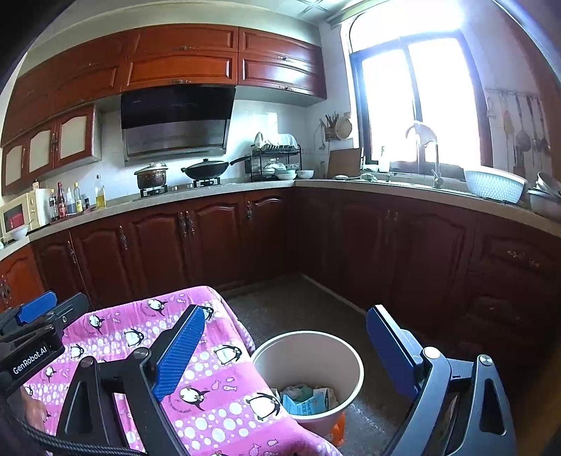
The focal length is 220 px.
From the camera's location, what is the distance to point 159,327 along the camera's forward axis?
1.435 feet

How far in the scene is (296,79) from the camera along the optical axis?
1.524 meters

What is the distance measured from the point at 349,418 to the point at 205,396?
0.683 m

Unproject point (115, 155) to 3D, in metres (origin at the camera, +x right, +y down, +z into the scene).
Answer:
(-1.360, -0.767, 1.250)

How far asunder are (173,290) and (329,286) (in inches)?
42.39

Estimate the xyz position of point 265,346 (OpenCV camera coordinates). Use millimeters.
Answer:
(-44, 247, 514)

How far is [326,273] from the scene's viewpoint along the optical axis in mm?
1480

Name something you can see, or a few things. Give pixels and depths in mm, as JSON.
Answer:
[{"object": "bin", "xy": [309, 351], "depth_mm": 557}, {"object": "cloth", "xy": [210, 379], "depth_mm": 321}]

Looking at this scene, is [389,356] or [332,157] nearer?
[389,356]

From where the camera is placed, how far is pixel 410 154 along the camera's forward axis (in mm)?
1290

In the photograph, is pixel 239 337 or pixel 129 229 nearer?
pixel 239 337

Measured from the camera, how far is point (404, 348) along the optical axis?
0.077m

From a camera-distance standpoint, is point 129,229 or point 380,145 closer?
point 129,229

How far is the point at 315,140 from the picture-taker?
200.9cm

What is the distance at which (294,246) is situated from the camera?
67.84 inches

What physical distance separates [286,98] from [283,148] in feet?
1.784

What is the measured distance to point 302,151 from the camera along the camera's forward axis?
2086mm

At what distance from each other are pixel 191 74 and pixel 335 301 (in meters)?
1.976
